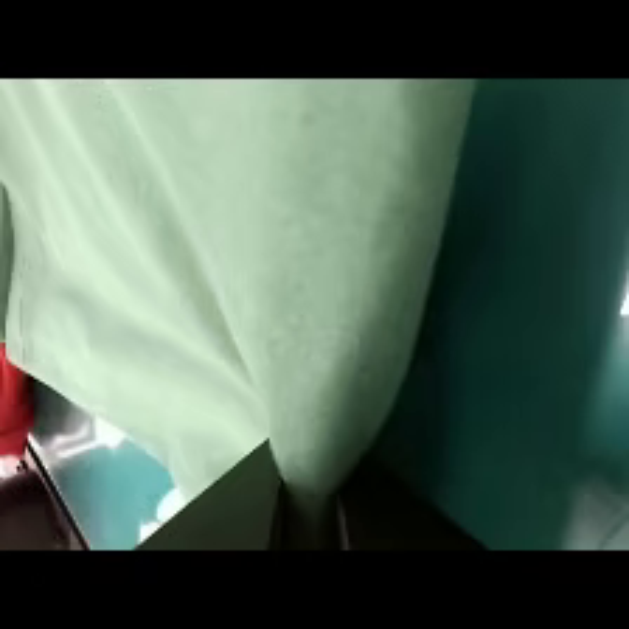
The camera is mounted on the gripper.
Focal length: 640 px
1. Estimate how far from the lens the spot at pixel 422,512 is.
11.7 centimetres.
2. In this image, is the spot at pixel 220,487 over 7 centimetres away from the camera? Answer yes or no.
Yes.
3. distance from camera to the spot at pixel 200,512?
11.6 centimetres.
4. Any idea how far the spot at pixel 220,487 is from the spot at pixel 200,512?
1.3 centimetres.
